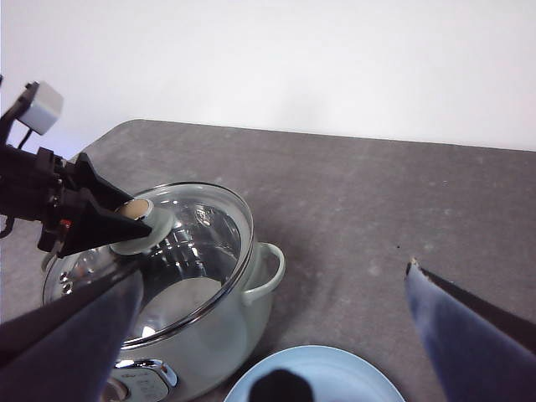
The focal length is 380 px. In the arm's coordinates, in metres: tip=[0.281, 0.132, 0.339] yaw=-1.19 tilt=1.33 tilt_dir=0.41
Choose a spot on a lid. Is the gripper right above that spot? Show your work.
Lid: pixel (201, 225)
Spot straight below the gripper: below the image
Error right in the image ≈ -0.121 m
Error up in the image ≈ 0.297 m
Image right, in the arm's axes = (cos(yaw), sin(yaw)) = (cos(-1.19), sin(-1.19)) = (0.372, -0.928)
Image up, in the arm's axes = (-sin(yaw), cos(yaw)) = (0.928, 0.372)
Move = error right · image right + error up · image up = -0.121 · (0.372, -0.928) + 0.297 · (0.928, 0.372) = (0.231, 0.223) m
Target = tip + move = (0.281, 0.132) + (0.231, 0.223) = (0.512, 0.355) m
Length of the move = √(0.231² + 0.223²) = 0.321 m
Lined up (within 0.02 m)? 0.321 ≥ 0.02, so no
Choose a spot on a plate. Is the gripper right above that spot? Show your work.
Plate: pixel (335, 372)
Spot straight below the gripper: below the image
Error right in the image ≈ 0.034 m
Error up in the image ≈ 0.136 m
Image right, in the arm's axes = (cos(yaw), sin(yaw)) = (cos(-1.19), sin(-1.19)) = (0.372, -0.928)
Image up, in the arm's axes = (-sin(yaw), cos(yaw)) = (0.928, 0.372)
Move = error right · image right + error up · image up = 0.034 · (0.372, -0.928) + 0.136 · (0.928, 0.372) = (0.139, 0.019) m
Target = tip + move = (0.281, 0.132) + (0.139, 0.019) = (0.420, 0.151) m
Length of the move = √(0.139² + 0.019²) = 0.140 m
Lined up (within 0.02 m)? 0.140 ≥ 0.02, so no
